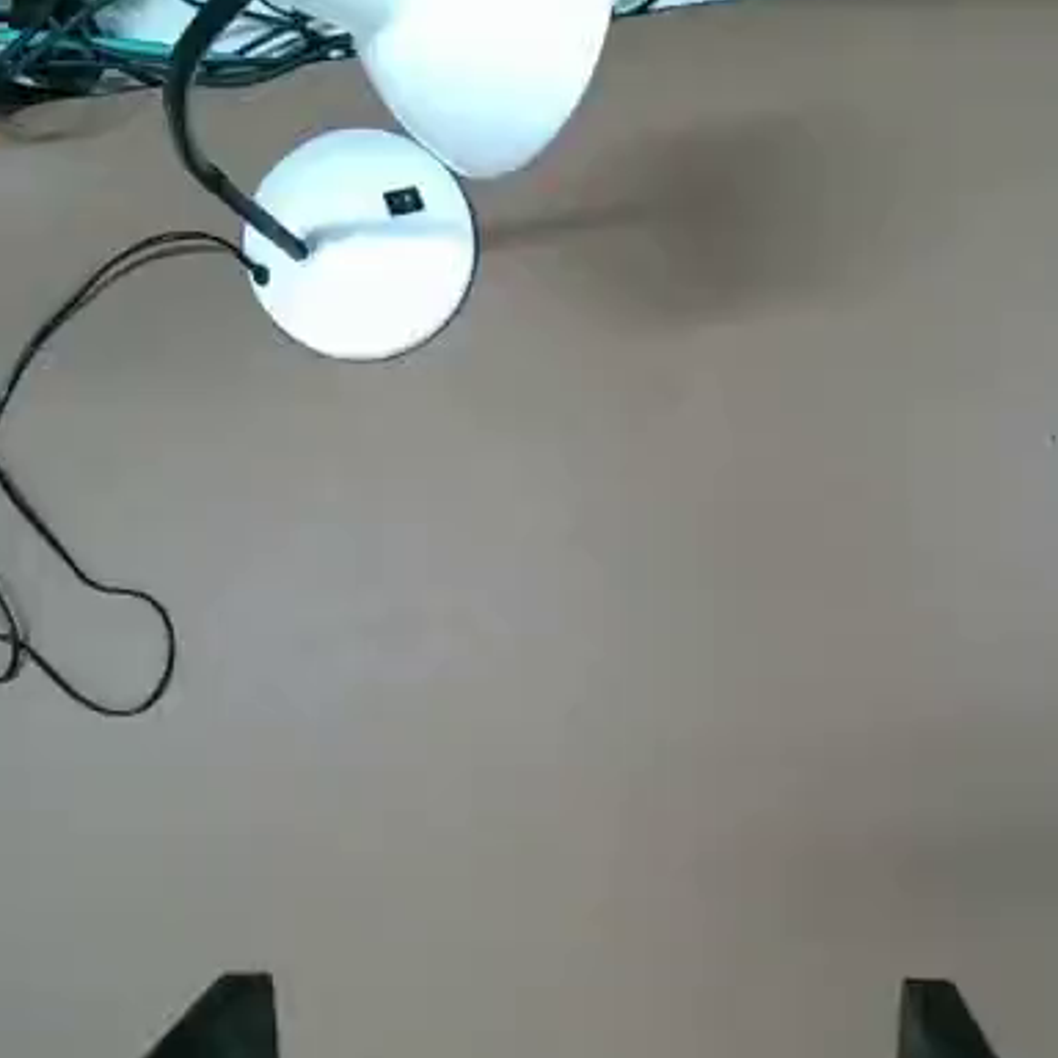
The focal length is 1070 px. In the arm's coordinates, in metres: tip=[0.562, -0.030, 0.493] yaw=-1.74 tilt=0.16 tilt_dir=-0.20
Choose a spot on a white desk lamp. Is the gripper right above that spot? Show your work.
White desk lamp: at (478, 56)
Where the gripper would land: (649, 760)
Error right in the picture ≈ -0.054 m
Error up in the picture ≈ 0.262 m
Picture right, in the arm's axes = (cos(yaw), sin(yaw)) = (cos(-1.74), sin(-1.74)) = (-0.168, -0.986)
Picture up, in the arm's axes = (-sin(yaw), cos(yaw)) = (0.986, -0.168)
Move = error right × picture right + error up × picture up = -0.054 × (-0.168, -0.986) + 0.262 × (0.986, -0.168) = (0.267, 0.009) m
Target = tip + move = (0.562, -0.030) + (0.267, 0.009) = (0.829, -0.021) m
Length of the move = √(0.267² + 0.009²) = 0.267 m
Lined up (within 0.02 m)? 0.267 ≥ 0.02, so no
